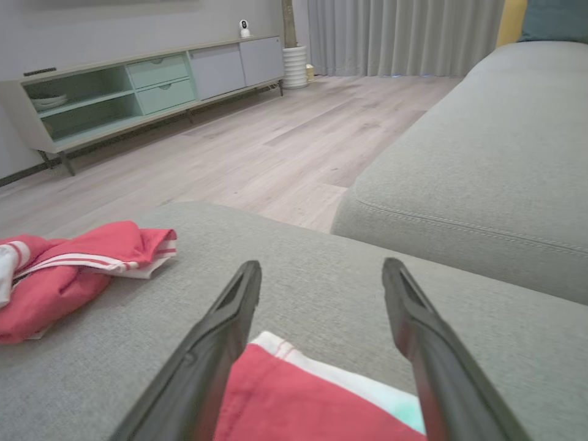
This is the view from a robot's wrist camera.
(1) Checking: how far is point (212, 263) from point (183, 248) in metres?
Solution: about 0.05 meters
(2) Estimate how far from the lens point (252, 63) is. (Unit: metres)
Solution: about 2.63 meters
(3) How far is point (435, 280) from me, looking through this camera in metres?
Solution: about 0.24 meters
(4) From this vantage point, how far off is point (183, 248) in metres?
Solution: about 0.33 meters
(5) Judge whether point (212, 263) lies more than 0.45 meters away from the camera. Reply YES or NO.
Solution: NO
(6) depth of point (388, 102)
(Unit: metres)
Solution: about 2.33 meters
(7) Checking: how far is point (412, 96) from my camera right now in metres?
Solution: about 2.42 meters
